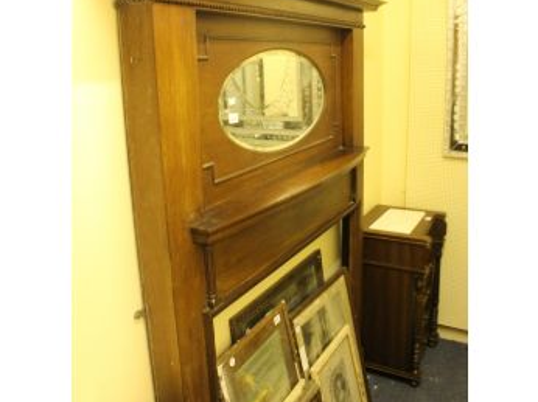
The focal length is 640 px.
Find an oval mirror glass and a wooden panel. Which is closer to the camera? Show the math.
Oval mirror glass: at (271, 100), depth ~ 323.5 cm
Wooden panel: at (182, 197), depth ~ 246.8 cm
Depths: 246.8 < 323.5
Closer: wooden panel
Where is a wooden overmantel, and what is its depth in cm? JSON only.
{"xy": [199, 166], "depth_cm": 254.6}
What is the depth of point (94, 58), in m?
2.279
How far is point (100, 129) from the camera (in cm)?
233.7
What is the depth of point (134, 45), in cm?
230.2
